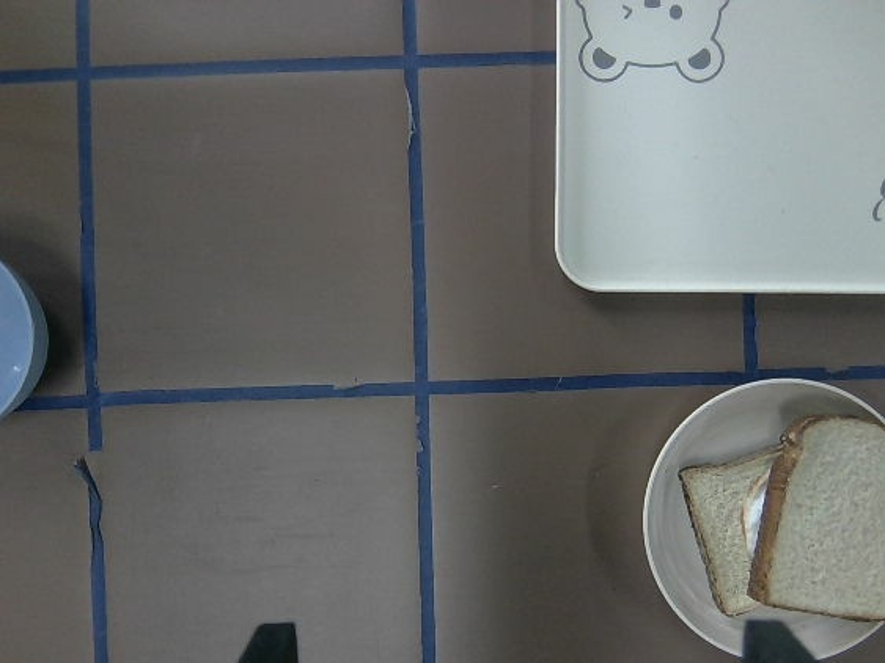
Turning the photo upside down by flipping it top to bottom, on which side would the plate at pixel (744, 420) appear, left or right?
Right
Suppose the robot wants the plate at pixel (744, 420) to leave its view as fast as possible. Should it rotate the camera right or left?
Left
